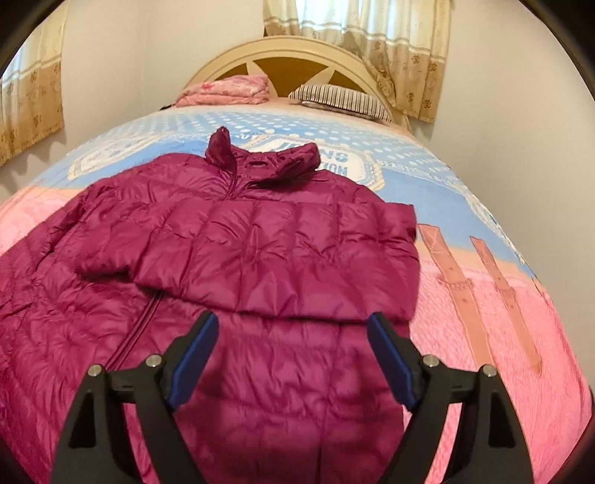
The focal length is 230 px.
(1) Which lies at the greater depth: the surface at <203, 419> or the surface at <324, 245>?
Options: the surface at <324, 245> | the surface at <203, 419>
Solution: the surface at <324, 245>
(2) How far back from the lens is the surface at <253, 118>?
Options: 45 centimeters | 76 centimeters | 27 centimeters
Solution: 76 centimeters
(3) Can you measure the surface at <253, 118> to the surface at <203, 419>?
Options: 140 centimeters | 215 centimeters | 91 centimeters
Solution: 91 centimeters
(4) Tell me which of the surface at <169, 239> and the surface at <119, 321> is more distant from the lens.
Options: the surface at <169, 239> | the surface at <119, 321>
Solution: the surface at <169, 239>
